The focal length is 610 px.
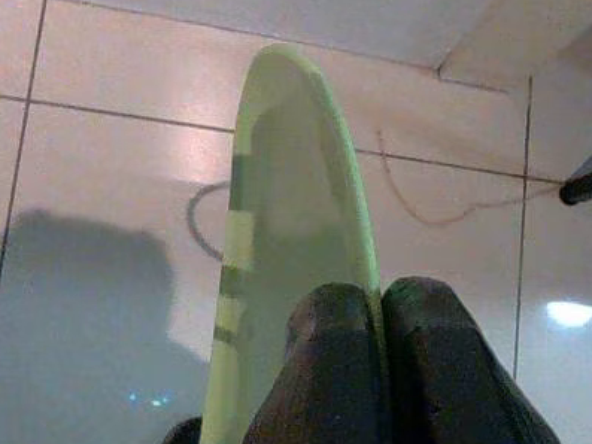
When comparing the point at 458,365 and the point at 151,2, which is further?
the point at 151,2

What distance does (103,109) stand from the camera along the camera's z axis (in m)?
0.635

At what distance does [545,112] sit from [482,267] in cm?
20.2

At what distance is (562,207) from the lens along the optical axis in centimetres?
68.5

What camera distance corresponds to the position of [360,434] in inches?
2.32

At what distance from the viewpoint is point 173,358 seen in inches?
23.76

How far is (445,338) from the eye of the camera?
7.3 centimetres

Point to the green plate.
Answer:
[279,255]

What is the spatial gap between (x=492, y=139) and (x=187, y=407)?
0.447 meters

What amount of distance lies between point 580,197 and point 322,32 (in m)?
0.346

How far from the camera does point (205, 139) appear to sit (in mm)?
642

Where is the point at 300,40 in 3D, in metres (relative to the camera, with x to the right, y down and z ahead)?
(0.006, -0.199, 0.679)

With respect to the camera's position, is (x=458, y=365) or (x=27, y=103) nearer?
(x=458, y=365)

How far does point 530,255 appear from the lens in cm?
67.1

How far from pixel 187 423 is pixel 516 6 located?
1.731 feet

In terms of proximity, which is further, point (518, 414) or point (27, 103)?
point (27, 103)

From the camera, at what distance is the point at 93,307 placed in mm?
602

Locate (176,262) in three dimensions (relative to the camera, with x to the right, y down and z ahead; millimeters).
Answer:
(-121, 42, 619)
